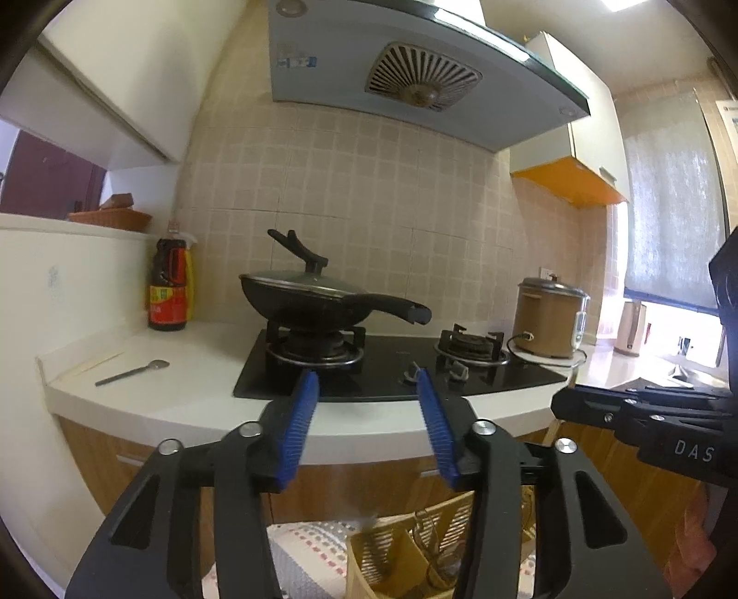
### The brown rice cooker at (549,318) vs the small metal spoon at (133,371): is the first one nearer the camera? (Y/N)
N

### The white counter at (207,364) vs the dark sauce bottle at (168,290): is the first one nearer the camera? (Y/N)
Y

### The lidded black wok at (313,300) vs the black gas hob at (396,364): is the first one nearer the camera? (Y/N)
Y

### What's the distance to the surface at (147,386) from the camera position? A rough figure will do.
approximately 0.33 meters

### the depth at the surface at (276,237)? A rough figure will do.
approximately 0.50 meters

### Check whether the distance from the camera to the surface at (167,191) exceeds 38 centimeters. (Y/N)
Y

